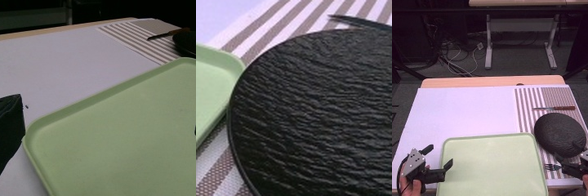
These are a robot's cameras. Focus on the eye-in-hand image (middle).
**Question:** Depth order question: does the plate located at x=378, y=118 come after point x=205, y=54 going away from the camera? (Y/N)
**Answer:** N

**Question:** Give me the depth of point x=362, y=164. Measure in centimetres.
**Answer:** 19

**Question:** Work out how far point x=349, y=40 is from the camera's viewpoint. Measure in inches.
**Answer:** 11

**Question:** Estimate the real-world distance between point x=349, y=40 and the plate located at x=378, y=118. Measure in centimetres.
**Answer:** 8

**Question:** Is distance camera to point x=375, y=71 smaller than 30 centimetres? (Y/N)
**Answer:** Y

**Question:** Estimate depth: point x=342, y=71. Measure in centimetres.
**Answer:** 25

